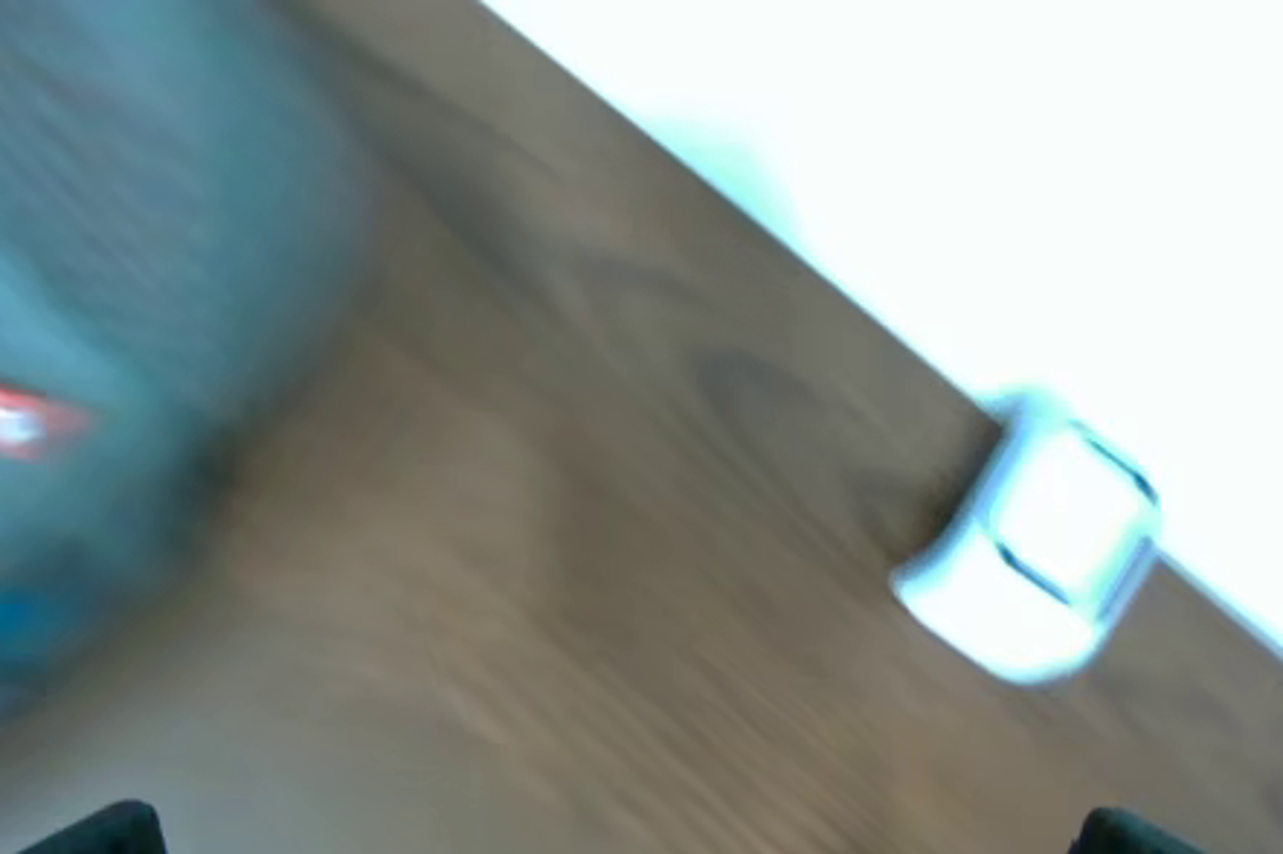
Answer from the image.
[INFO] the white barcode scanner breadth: 99 millimeters.
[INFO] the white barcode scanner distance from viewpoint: 491 millimeters.
